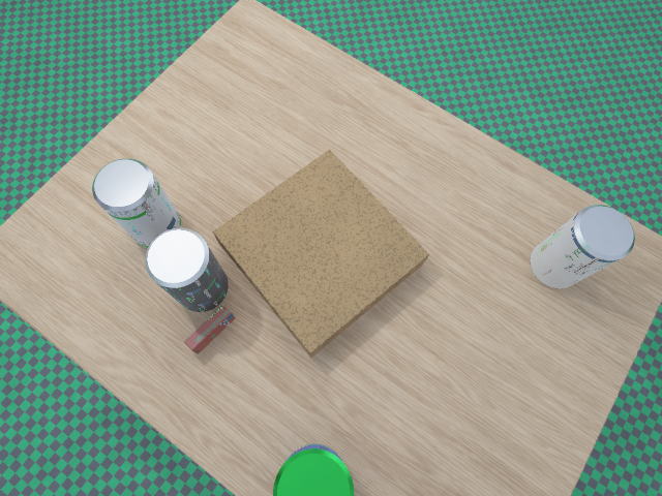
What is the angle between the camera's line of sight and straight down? about 20 degrees
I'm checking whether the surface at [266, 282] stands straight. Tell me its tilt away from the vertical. about 90 degrees
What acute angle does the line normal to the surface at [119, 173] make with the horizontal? about 90 degrees
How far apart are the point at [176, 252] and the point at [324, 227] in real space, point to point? about 18 centimeters
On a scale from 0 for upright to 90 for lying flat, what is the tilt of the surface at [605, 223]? about 90 degrees
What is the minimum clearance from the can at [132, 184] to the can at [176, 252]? about 4 centimeters
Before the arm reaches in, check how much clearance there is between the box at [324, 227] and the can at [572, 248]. about 14 centimeters
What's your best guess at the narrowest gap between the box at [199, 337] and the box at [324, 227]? about 4 centimeters
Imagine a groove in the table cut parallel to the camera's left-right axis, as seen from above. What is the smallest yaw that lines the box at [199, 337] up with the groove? about 47 degrees
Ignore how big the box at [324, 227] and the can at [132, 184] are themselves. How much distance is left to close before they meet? about 5 centimeters
